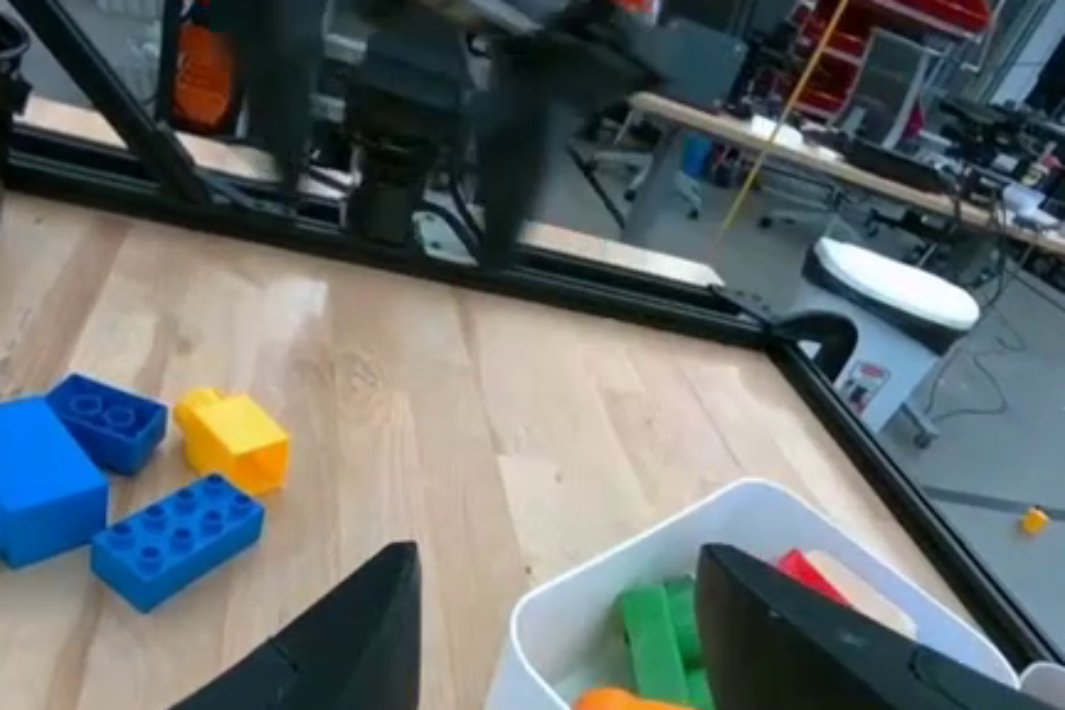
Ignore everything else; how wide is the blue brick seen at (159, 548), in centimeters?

About 3.4 centimeters

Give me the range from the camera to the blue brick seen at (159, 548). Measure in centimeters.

About 31.2 centimeters

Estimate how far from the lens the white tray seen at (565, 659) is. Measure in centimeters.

About 33.3 centimeters

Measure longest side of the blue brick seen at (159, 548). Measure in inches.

About 2.5 inches

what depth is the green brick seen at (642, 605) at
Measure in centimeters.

About 32.4 centimeters

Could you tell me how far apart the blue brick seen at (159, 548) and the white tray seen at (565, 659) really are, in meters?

About 0.170 meters

